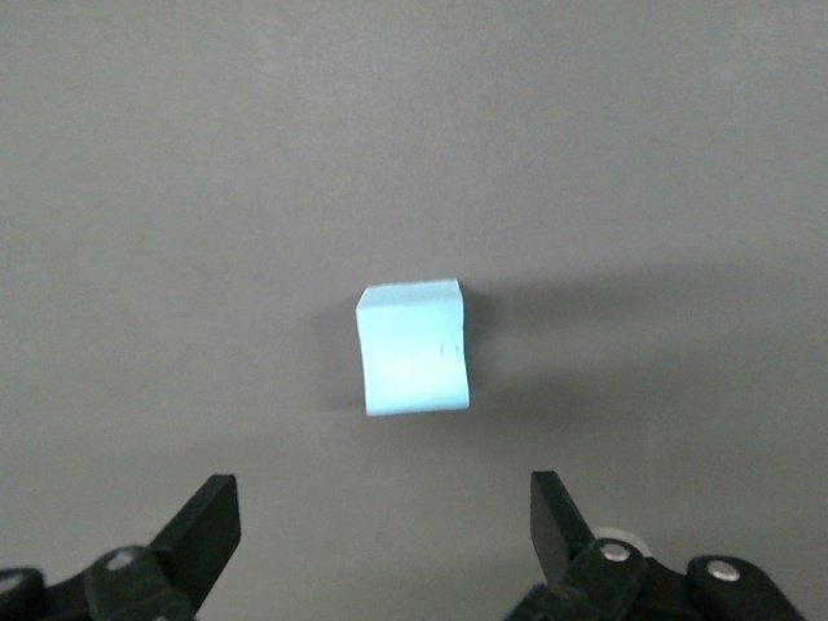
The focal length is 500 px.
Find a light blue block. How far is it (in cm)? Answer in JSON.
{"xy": [409, 322], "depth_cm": 26.3}
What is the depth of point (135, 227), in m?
0.32
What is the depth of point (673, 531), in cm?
35.7
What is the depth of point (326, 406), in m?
0.34
